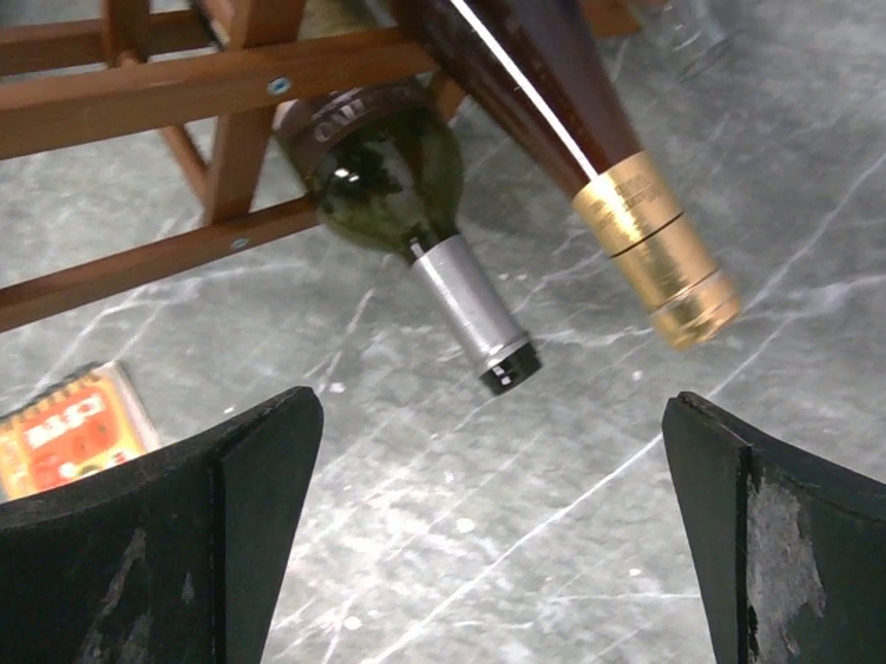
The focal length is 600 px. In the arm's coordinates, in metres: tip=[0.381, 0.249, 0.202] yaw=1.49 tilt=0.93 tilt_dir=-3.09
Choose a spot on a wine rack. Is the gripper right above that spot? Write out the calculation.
Wine rack: pixel (25, 116)
Spot straight below the gripper: (565, 379)
Gap right in the picture ≈ -0.127 m
Gap up in the picture ≈ 0.077 m
Picture right, in the arm's axes = (cos(yaw), sin(yaw)) = (cos(1.49), sin(1.49)) = (0.081, 0.997)
Picture up, in the arm's axes = (-sin(yaw), cos(yaw)) = (-0.997, 0.081)
Move = gap right × picture right + gap up × picture up = -0.127 × (0.081, 0.997) + 0.077 × (-0.997, 0.081) = (-0.087, -0.120) m
New position = tip + move = (0.381, 0.249) + (-0.087, -0.120) = (0.294, 0.129) m
Distance to move = √((-0.087)² + (-0.120)²) = 0.148 m
Lined up (within 0.02 m)? 0.148 ≥ 0.02, so no
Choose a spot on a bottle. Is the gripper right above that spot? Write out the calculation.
Bottle: pixel (514, 49)
Spot straight below the gripper: (565, 379)
Gap right in the picture ≈ -0.001 m
Gap up in the picture ≈ 0.108 m
Picture right, in the arm's axes = (cos(yaw), sin(yaw)) = (cos(1.49), sin(1.49)) = (0.081, 0.997)
Picture up, in the arm's axes = (-sin(yaw), cos(yaw)) = (-0.997, 0.081)
Move = gap right × picture right + gap up × picture up = -0.001 × (0.081, 0.997) + 0.108 × (-0.997, 0.081) = (-0.108, 0.008) m
New position = tip + move = (0.381, 0.249) + (-0.108, 0.008) = (0.273, 0.257) m
Distance to move = √((-0.108)² + 0.008²) = 0.108 m
Lined up (within 0.02 m)? 0.108 ≥ 0.02, so no
